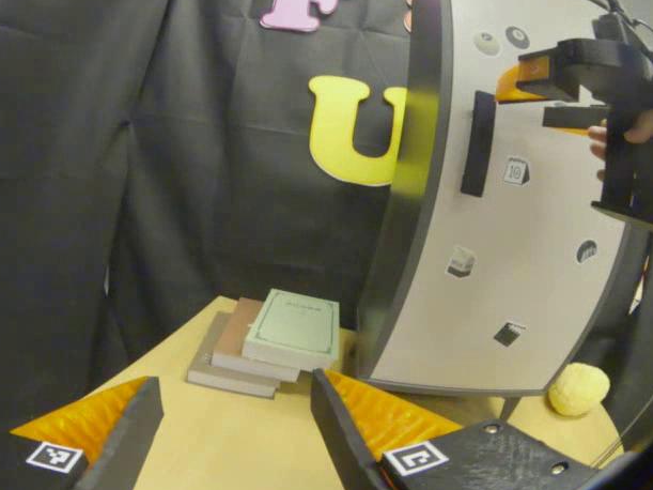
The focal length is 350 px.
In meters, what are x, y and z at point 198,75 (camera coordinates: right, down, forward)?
(-0.360, -0.577, 0.850)

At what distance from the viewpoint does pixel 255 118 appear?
2.958 feet

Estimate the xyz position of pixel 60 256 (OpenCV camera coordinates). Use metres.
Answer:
(-0.694, 0.055, 0.705)

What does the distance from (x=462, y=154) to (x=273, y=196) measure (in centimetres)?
62.1

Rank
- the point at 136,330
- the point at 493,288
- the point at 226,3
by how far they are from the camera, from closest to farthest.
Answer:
the point at 493,288
the point at 226,3
the point at 136,330

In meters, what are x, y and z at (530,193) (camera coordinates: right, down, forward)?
(0.303, -0.071, 0.428)

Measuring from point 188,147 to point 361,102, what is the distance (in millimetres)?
529

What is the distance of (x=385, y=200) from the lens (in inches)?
37.04

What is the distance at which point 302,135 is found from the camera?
911mm

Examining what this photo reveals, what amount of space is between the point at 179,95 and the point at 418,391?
1.034 meters

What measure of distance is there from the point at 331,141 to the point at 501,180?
0.577 m

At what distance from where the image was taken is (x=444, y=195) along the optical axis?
1.429 feet

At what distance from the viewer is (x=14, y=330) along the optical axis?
22.85 inches

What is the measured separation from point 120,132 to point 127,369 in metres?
0.760

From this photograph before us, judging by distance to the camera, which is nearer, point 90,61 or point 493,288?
point 493,288

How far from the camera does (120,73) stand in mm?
726

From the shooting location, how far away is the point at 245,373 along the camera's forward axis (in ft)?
1.977

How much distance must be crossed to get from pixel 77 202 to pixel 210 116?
0.480 meters

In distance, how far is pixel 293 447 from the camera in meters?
0.484

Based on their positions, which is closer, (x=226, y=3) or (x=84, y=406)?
(x=84, y=406)

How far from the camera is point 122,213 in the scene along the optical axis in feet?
2.986

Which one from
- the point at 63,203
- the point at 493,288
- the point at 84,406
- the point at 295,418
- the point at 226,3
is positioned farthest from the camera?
the point at 226,3

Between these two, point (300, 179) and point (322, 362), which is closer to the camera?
point (322, 362)
